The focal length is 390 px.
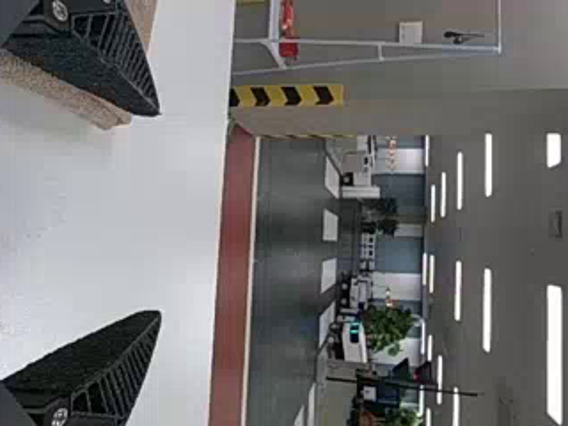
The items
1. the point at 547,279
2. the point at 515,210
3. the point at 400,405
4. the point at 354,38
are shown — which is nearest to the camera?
the point at 354,38

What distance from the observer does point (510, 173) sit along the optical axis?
4973mm

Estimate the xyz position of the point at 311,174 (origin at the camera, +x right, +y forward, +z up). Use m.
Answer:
(0.426, 5.827, 0.578)

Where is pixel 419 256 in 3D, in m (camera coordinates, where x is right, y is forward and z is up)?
(5.174, 14.314, -1.654)

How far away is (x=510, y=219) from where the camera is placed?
16.155 ft

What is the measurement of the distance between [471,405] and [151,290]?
794.8 cm

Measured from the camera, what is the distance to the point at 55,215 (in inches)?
12.88

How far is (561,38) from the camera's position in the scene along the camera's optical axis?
1859mm

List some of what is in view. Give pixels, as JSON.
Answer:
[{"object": "towel", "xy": [63, 89]}]

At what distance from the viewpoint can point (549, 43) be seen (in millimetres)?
1873

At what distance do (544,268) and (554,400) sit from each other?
1.255 meters

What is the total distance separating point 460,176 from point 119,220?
887.6 cm

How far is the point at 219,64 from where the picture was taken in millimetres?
598

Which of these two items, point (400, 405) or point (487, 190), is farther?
point (400, 405)

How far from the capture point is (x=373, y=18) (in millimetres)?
2146

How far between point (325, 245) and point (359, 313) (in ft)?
9.925

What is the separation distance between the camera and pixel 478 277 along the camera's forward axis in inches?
255.33

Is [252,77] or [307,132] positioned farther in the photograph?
[307,132]
